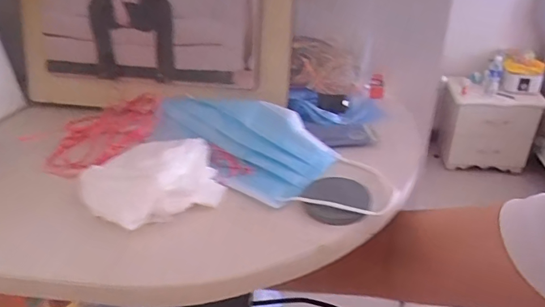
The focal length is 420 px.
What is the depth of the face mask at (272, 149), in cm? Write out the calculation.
Edge pixels: (162, 101), (390, 206)
Real size ≈ 20.1 cm
Apparent size = √((390 − 162)² + (206 − 101)²) = 251 px
Depth = focal length × real size / apparent size = 420 × 20.1 / 251 = 33.6 cm
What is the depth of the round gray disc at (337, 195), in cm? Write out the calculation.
Edge pixels: (299, 196), (370, 196)
Real size ≈ 5.0 cm
Apparent size = 370 − 299 = 71 px
Depth = focal length × real size / apparent size = 420 × 5.0 / 71 = 29.6 cm
